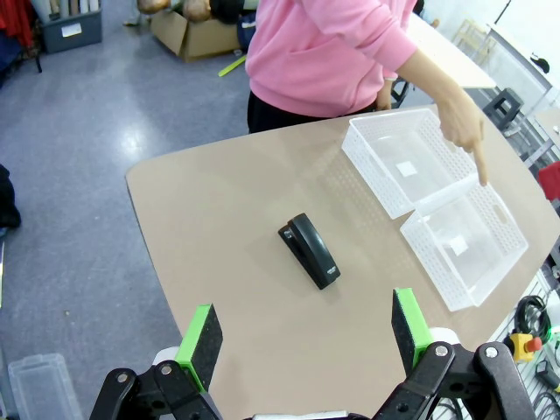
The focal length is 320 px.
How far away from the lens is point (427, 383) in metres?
0.073

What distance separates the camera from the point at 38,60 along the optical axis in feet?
5.443

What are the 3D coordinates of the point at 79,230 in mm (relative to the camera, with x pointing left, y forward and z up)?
(956, 1287, -71)

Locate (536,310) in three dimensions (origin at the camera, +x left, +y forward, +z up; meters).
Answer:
(-0.798, 0.732, -0.297)

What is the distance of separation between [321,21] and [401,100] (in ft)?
6.574

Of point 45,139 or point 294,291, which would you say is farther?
point 45,139

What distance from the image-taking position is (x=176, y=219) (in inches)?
19.13

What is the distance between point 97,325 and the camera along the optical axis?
1.103 m

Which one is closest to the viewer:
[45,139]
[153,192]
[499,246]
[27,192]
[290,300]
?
[290,300]

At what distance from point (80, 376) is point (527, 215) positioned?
1688mm

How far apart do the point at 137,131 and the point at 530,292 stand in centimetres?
200.9

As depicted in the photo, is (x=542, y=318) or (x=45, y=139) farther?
(x=45, y=139)

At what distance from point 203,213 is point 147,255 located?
968mm

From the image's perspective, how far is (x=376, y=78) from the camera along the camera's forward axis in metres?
0.725

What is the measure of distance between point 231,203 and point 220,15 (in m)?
1.930

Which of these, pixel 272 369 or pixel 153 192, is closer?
pixel 272 369

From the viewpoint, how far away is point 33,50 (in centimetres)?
161.9

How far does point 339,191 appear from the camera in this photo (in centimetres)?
60.0

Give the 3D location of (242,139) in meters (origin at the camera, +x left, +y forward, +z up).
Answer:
(0.076, 0.604, 0.148)

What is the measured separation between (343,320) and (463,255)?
33.1 cm

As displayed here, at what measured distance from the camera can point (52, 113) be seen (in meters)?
1.589

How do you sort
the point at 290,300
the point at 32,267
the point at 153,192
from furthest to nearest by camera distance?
the point at 32,267, the point at 153,192, the point at 290,300

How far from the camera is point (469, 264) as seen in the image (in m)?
0.596
